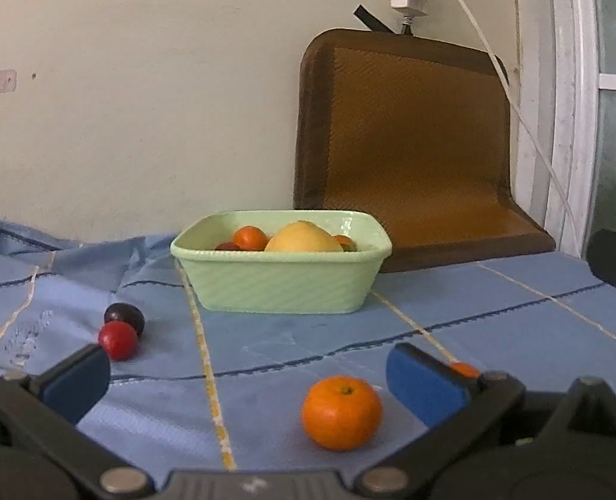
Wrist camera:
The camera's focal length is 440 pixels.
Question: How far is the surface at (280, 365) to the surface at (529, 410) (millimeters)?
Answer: Close to 192 millimeters.

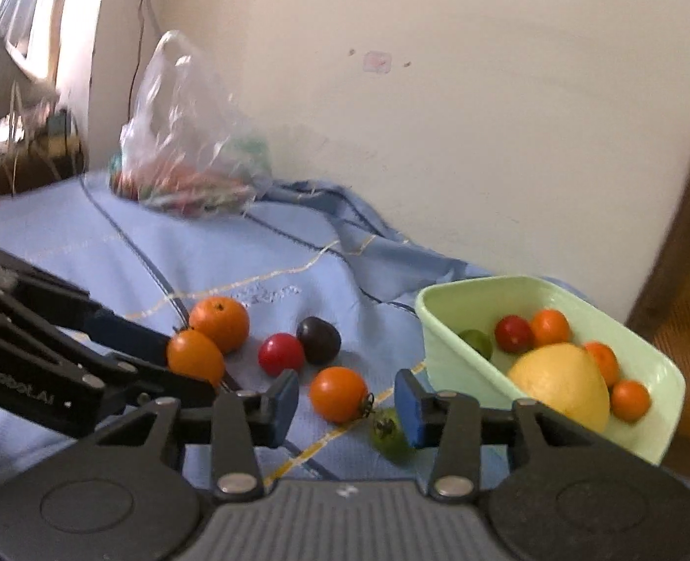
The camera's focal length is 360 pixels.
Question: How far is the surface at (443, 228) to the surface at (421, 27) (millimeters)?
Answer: Close to 227 millimeters.

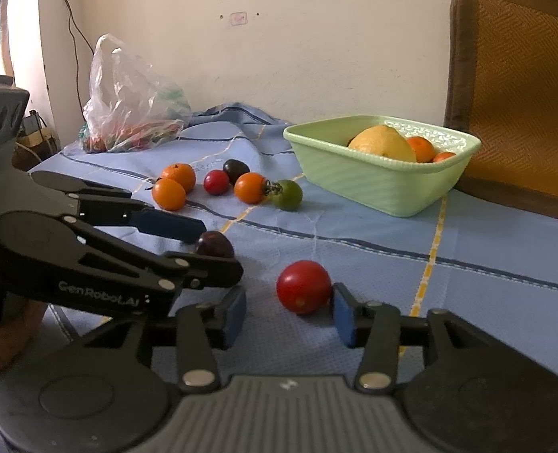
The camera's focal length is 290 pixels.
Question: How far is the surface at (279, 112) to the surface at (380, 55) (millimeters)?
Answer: Close to 201 millimeters.

